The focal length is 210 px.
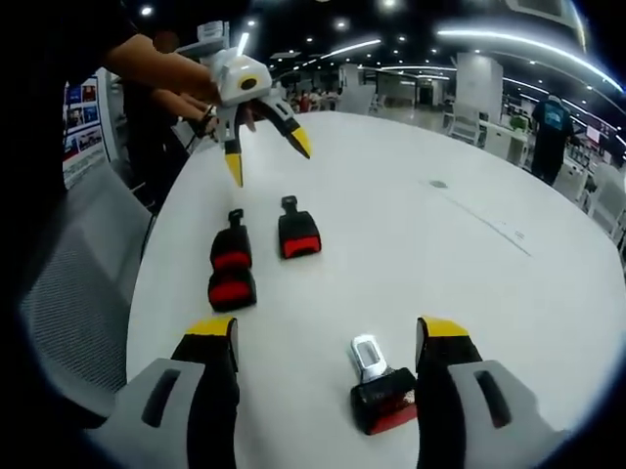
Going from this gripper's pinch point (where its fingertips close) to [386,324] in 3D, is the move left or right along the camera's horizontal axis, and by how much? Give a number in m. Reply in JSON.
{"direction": "right", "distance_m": 0.064}

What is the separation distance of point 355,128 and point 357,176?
2.047 feet

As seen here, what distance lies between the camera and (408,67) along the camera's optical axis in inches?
154.27

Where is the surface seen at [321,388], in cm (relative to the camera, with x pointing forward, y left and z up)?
(14.0, -0.3, -13.5)

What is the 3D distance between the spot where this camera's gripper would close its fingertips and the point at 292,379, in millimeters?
78

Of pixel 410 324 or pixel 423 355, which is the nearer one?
pixel 423 355

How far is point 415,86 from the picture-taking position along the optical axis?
13.371 feet

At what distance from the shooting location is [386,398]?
10.7 cm

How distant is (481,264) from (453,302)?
9.2 centimetres

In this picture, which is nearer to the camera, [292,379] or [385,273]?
[292,379]

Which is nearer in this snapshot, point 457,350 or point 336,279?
point 457,350

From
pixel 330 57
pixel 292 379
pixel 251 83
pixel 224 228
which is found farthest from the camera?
pixel 330 57

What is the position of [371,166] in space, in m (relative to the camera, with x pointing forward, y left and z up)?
(0.502, -0.136, 0.166)

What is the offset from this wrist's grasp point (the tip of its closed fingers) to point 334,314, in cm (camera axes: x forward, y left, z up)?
(7.5, -1.2, -2.4)

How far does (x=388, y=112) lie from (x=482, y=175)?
5115 mm

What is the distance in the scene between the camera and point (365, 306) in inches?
8.03

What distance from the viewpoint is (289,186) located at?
0.442 metres

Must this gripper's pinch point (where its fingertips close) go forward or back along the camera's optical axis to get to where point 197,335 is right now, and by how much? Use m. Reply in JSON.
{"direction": "back", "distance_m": 0.050}

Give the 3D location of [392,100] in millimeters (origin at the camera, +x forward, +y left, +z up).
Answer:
(4732, -2105, 3711)

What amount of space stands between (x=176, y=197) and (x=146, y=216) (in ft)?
0.432

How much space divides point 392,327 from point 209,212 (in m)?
0.387

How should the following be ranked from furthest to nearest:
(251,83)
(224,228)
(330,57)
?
(330,57) > (224,228) > (251,83)

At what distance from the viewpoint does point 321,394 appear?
135 mm

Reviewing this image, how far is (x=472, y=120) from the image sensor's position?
1823 mm

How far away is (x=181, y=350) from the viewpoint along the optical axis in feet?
0.204

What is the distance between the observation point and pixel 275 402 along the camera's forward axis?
0.129m

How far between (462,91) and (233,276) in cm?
505.3
